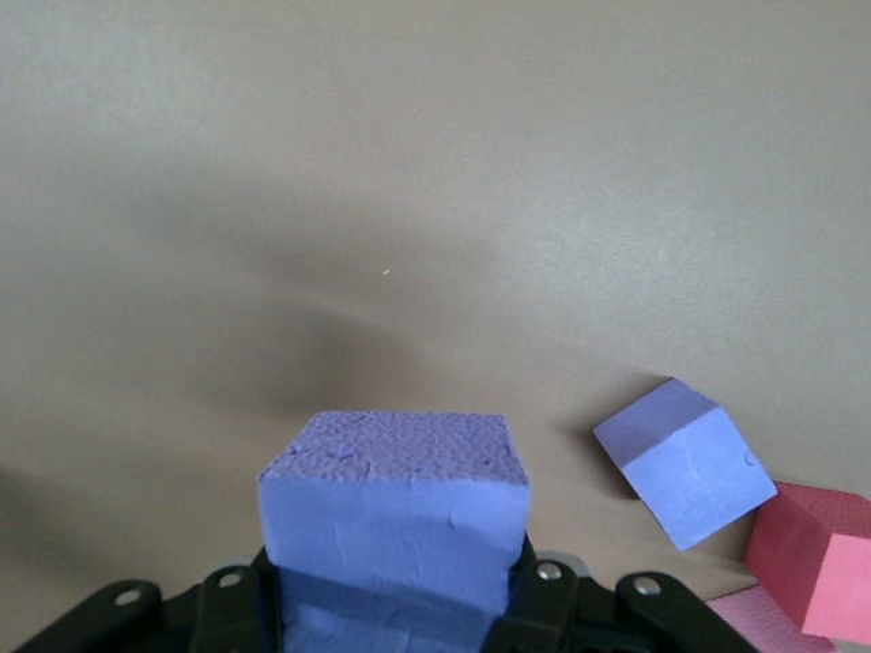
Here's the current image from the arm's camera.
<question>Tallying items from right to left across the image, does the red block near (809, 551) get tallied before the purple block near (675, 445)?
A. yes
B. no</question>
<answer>A</answer>
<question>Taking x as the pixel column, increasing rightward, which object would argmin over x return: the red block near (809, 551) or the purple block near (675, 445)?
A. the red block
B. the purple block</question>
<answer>B</answer>
